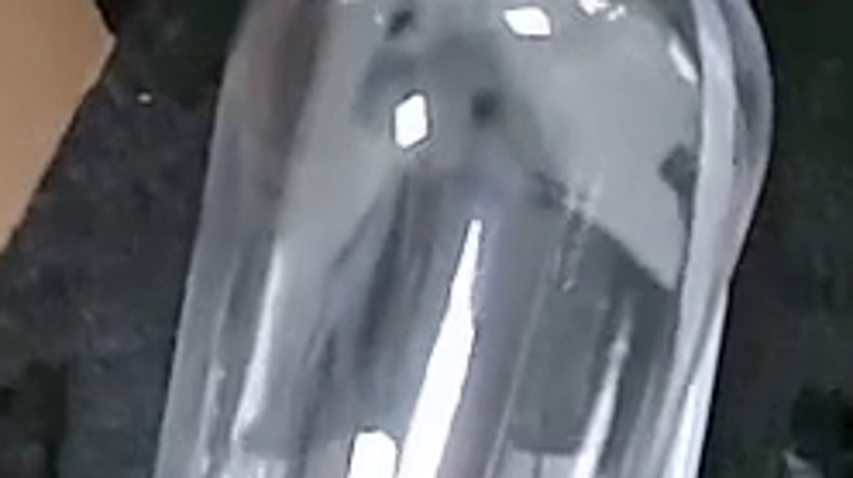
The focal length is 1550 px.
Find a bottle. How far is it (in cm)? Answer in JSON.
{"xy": [493, 125], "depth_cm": 11.0}
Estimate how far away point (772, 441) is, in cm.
15.2
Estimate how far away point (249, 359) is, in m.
0.122
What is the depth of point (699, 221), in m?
0.117
